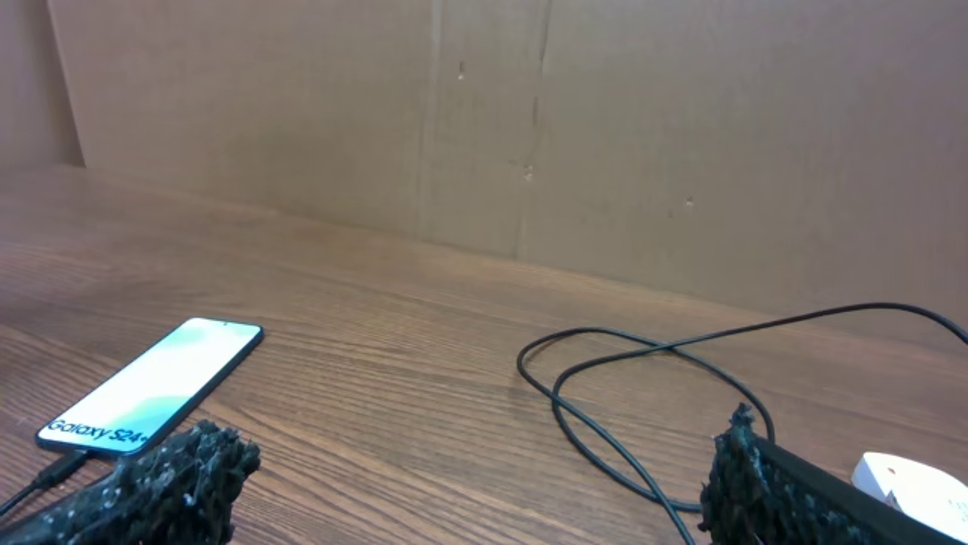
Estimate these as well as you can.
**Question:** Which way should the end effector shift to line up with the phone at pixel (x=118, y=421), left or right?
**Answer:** left

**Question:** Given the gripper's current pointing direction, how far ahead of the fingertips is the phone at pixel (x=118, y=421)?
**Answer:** 186 millimeters

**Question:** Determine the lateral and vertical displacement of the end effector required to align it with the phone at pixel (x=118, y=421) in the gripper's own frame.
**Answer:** left 248 millimeters, down 161 millimeters

